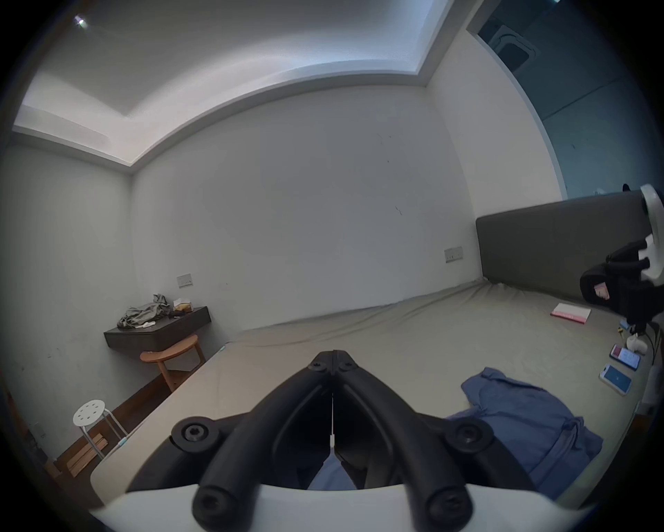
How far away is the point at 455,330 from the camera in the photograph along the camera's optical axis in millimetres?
758

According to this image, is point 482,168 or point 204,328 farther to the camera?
point 204,328

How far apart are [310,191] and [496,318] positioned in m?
1.375

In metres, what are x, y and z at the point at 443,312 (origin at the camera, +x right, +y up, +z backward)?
(0.632, -0.261, -0.990)

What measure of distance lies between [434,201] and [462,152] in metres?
0.539

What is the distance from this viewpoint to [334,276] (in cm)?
136.2

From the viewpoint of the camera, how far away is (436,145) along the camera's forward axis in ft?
4.183

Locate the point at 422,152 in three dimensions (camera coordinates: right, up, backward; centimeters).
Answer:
(71.7, 90.8, -128.4)

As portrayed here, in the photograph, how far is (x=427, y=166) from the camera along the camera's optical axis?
1.293 meters

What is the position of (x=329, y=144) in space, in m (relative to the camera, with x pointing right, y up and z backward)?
(-0.022, 0.913, -1.290)

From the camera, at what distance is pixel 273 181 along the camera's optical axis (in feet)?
4.322

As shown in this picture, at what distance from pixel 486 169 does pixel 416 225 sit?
0.720 metres

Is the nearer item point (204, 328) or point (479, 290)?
point (479, 290)

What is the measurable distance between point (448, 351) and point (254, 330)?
1262mm

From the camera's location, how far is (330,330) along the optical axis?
1124 millimetres

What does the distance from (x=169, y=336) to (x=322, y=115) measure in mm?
1933

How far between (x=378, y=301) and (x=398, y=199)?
749 mm

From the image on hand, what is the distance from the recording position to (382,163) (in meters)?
1.299

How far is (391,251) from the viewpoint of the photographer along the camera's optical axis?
1.346 m

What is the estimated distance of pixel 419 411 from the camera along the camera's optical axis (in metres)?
0.410
